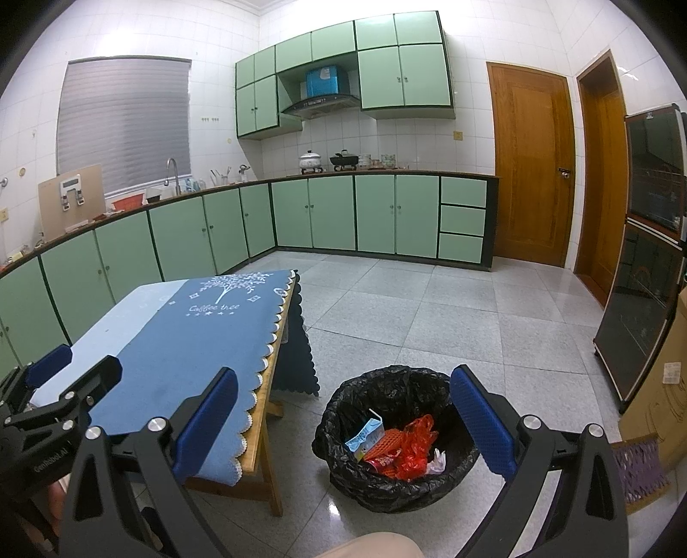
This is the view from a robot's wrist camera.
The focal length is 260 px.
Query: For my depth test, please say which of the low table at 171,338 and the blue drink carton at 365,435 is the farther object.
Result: blue drink carton
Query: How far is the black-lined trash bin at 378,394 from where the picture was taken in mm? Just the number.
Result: 613
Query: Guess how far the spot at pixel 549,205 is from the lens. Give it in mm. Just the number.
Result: 1908
